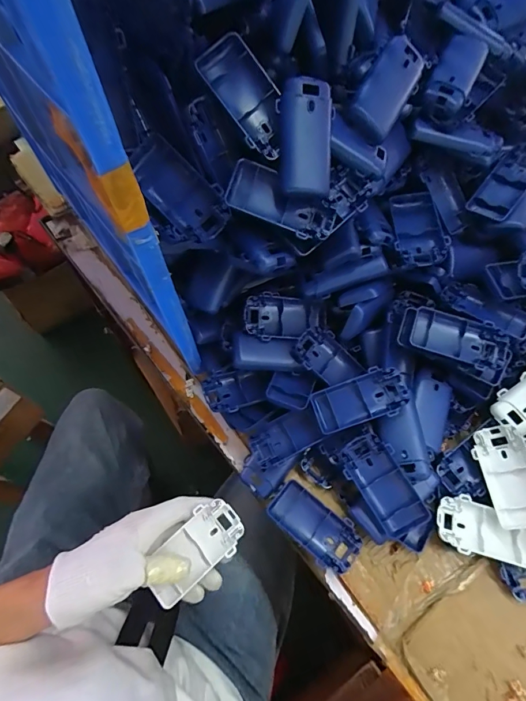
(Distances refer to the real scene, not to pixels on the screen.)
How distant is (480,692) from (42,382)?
1.433 metres

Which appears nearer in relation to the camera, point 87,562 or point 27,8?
point 27,8

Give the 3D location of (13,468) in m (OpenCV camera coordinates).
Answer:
(-0.702, 0.332, 1.091)

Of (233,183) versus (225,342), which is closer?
(233,183)

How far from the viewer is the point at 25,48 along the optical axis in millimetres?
295

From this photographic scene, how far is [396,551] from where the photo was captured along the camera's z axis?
393mm

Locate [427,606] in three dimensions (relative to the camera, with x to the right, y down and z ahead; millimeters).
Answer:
(156, 243, 368)

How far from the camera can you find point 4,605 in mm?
306

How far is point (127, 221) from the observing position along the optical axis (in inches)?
10.20

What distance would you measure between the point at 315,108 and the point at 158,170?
14.0 centimetres

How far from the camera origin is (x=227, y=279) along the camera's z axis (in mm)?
406

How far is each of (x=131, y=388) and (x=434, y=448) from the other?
1.222 m

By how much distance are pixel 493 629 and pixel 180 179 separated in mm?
495

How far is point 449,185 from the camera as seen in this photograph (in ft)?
1.471

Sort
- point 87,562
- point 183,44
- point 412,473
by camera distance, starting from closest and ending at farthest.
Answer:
point 183,44
point 87,562
point 412,473

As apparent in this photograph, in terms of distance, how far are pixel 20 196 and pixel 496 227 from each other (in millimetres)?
1251

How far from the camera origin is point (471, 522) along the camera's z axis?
1.254 ft

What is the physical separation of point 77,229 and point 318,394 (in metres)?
0.452

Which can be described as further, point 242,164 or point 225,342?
point 225,342

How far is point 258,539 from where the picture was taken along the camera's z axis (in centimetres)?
54.5

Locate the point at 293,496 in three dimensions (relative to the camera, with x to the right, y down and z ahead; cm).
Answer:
(3.3, 15.5, 41.1)

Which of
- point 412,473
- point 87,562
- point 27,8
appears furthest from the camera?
point 412,473

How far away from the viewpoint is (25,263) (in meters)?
1.083
